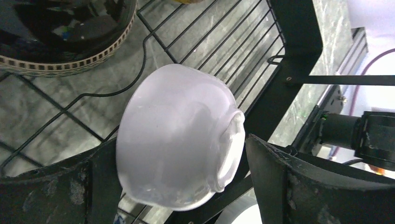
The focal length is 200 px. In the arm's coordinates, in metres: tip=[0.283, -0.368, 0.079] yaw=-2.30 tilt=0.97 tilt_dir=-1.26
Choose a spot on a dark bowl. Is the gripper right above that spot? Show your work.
Dark bowl: at (61, 37)
Where the gripper would land: (188, 137)
Error right in the image ~ -0.077 m
Error up in the image ~ 0.059 m
Image right, in the arm's axes = (cos(yaw), sin(yaw)) = (cos(-2.30), sin(-2.30)) = (-0.666, -0.746)
Image up, in the arm's axes = (-sin(yaw), cos(yaw)) = (0.746, -0.666)
Move = error right * image right + error up * image up = -0.077 * (-0.666, -0.746) + 0.059 * (0.746, -0.666) = (0.095, 0.018) m
Target = tip + move = (0.283, -0.368) + (0.095, 0.018) = (0.378, -0.350) m
Distance to move = sqrt(0.095**2 + 0.018**2) = 0.097 m
Lined up (within 0.02 m)? 0.097 >= 0.02, so no
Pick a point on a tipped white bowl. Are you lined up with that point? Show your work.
Tipped white bowl: at (179, 116)
Where the gripper would land: (188, 137)
Error right in the image ~ -0.029 m
Error up in the image ~ 0.020 m
Image right, in the arm's axes = (cos(yaw), sin(yaw)) = (cos(-2.30), sin(-2.30)) = (-0.666, -0.746)
Image up, in the arm's axes = (-sin(yaw), cos(yaw)) = (0.746, -0.666)
Move = error right * image right + error up * image up = -0.029 * (-0.666, -0.746) + 0.020 * (0.746, -0.666) = (0.034, 0.008) m
Target = tip + move = (0.283, -0.368) + (0.034, 0.008) = (0.317, -0.360) m
Distance to move = sqrt(0.034**2 + 0.008**2) = 0.035 m
Lined up (within 0.02 m)? 0.035 >= 0.02, so no
